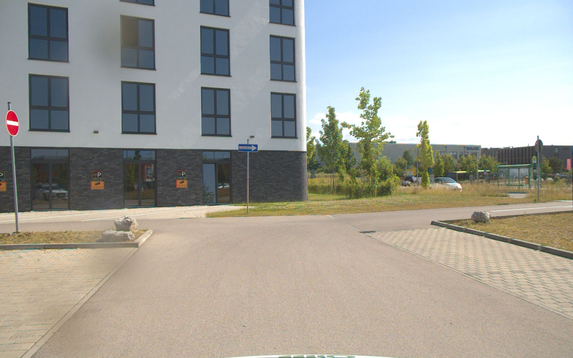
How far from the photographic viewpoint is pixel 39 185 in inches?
895

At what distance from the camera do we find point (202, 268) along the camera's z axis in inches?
330

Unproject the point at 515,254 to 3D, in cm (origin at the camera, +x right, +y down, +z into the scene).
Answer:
(447, 150, 962)

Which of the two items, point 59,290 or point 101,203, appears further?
point 101,203

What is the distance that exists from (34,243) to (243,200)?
655 inches

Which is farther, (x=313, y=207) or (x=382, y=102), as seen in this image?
(x=382, y=102)

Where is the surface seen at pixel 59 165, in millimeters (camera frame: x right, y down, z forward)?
(-10997, -502, 22905)

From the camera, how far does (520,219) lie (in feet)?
49.8

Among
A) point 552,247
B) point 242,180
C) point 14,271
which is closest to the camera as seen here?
point 14,271

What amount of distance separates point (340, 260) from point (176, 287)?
11.1 ft

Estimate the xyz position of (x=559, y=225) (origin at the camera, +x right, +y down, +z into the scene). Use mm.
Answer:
(7636, 1355, 13740)

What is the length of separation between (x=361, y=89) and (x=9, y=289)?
2750cm

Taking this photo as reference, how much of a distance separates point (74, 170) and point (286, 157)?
11.4 metres

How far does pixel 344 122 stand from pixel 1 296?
27.3 metres

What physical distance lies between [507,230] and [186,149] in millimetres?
17170

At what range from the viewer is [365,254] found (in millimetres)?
9985

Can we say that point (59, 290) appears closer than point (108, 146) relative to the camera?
Yes

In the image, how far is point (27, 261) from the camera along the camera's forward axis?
29.6 ft

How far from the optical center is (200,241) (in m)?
11.8

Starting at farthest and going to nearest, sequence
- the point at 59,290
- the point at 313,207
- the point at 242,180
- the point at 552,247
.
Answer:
1. the point at 242,180
2. the point at 313,207
3. the point at 552,247
4. the point at 59,290

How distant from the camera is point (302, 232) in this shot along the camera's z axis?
1393 cm

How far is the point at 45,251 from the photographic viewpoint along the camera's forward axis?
406 inches

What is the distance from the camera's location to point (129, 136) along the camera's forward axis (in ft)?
79.9
